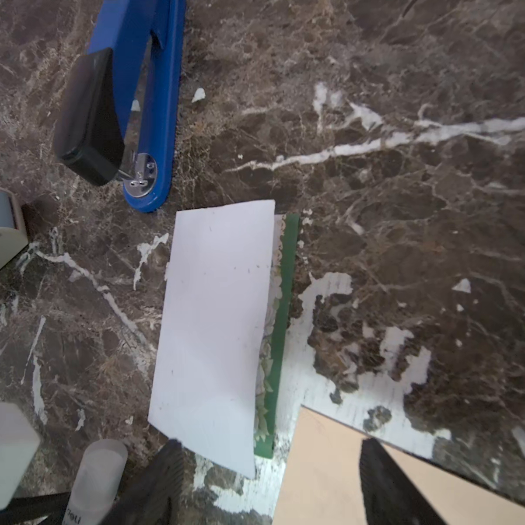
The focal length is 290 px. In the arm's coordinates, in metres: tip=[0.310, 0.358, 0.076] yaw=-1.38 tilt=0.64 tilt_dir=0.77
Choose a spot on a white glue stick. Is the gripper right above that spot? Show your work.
White glue stick: at (101, 467)
Going straight down, the gripper lands at: (313, 373)
Gap right in the picture ≈ -0.132 m
Gap up in the picture ≈ -0.064 m
Picture right, in the arm's axes = (cos(yaw), sin(yaw)) = (cos(-1.38), sin(-1.38)) = (0.190, -0.982)
Picture up, in the arm's axes = (-sin(yaw), cos(yaw)) = (0.982, 0.190)
Move = gap right · picture right + gap up · picture up = -0.132 · (0.190, -0.982) + (-0.064) · (0.982, 0.190) = (-0.088, 0.117) m
Target = tip + move = (0.310, 0.358) + (-0.088, 0.117) = (0.222, 0.475) m
Length of the move = √((-0.088)² + 0.117²) = 0.146 m
Lined up (within 0.02 m)? 0.146 ≥ 0.02, so no
